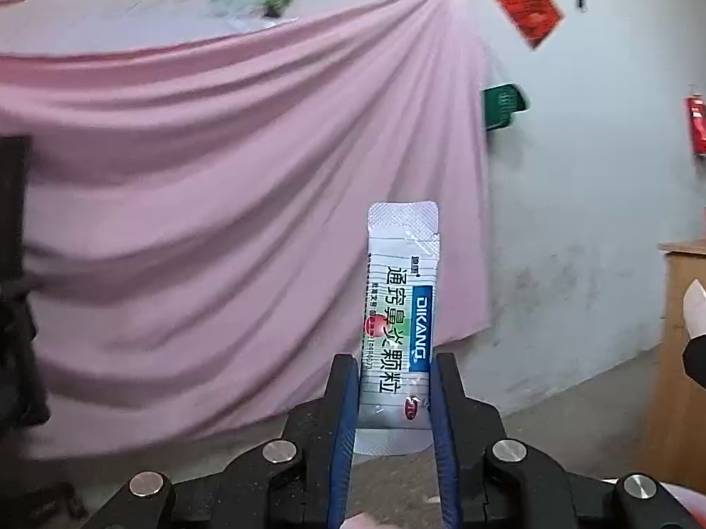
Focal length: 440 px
**Question:** Is the breadth of the upright medicine sachet smaller than 0.3 inches?
**Answer:** nope

